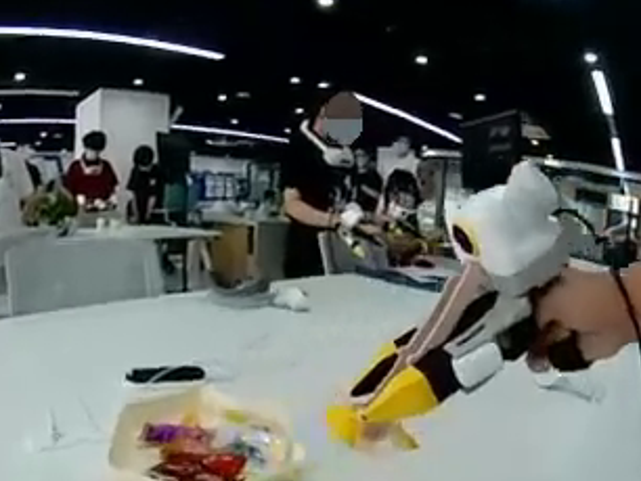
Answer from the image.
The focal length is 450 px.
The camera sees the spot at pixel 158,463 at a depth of 36.6 cm.
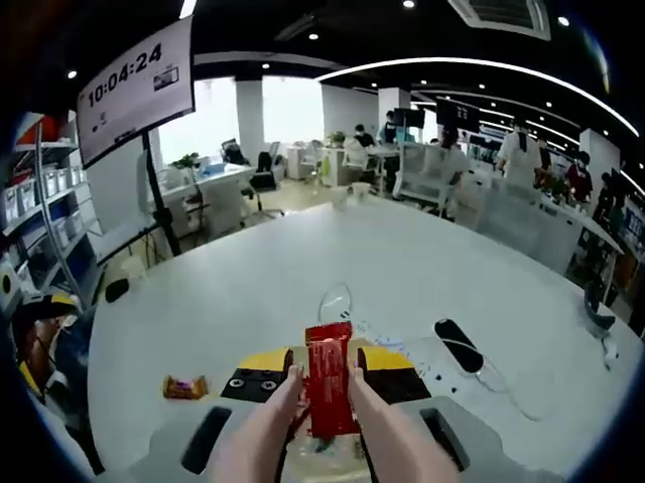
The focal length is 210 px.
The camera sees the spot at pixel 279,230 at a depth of 67.7 cm.
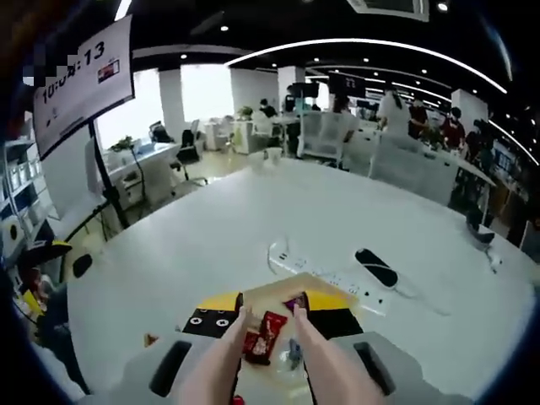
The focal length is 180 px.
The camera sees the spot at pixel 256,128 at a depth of 325.4 cm.
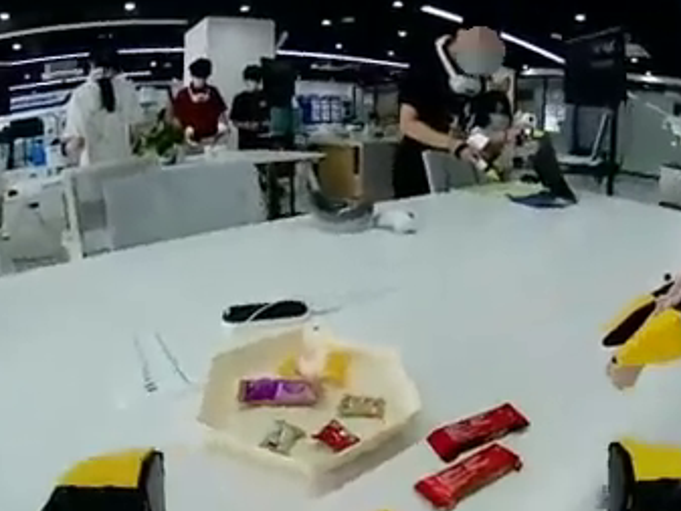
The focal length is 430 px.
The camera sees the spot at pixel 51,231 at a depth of 206.0 cm.
